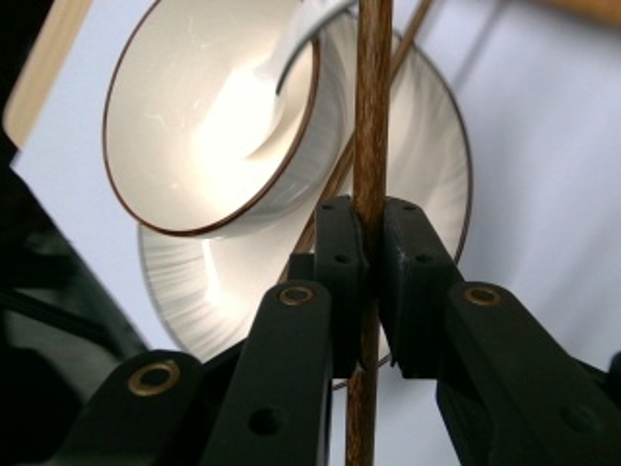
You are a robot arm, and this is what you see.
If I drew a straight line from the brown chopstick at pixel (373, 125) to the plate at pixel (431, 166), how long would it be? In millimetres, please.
95 mm.
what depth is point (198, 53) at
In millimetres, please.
206 mm.
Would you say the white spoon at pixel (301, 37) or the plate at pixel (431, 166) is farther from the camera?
The plate.
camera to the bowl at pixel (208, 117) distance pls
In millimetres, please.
219 mm.
